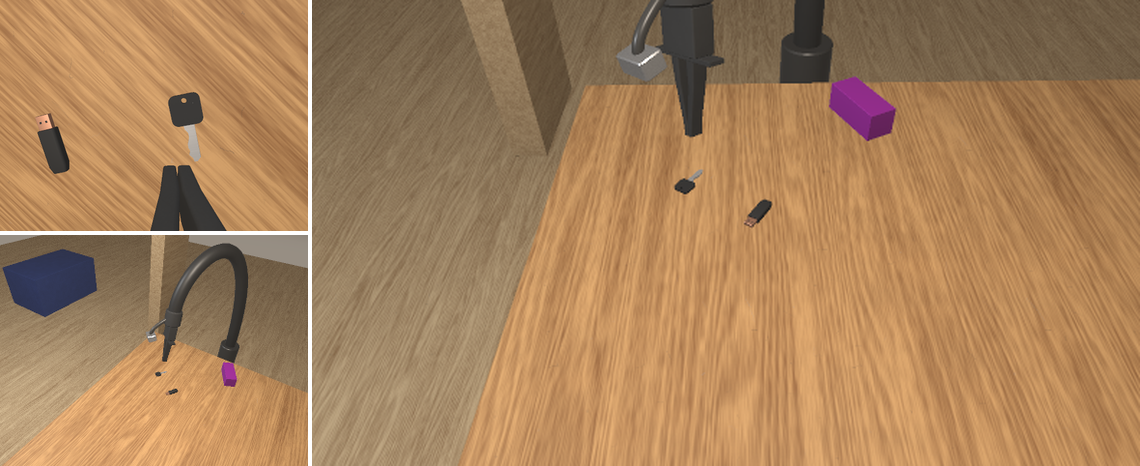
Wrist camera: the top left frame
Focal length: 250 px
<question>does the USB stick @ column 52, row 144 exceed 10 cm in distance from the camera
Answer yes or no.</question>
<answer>yes</answer>
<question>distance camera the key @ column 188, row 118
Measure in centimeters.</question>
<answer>I'd say 18 cm.</answer>
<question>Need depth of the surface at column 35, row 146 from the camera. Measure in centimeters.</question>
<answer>Roughly 21 cm from the viewpoint.</answer>
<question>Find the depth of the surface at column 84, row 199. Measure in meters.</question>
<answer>About 0.22 m from the camera.</answer>
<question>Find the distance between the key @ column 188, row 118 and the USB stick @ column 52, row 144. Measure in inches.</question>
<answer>Close to 4 in.</answer>
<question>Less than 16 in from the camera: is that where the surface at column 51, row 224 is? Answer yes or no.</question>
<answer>yes</answer>
